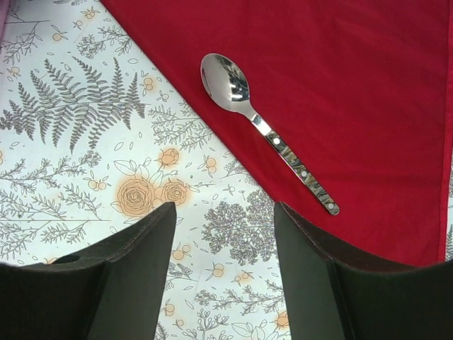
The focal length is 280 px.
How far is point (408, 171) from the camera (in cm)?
30.8
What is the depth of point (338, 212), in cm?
30.6
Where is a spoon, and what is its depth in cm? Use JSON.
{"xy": [224, 81], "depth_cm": 28.2}
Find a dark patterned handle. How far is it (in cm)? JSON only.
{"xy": [272, 137], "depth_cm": 29.6}
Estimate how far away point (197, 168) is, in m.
0.30
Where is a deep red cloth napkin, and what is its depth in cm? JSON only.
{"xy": [347, 76], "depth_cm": 30.3}
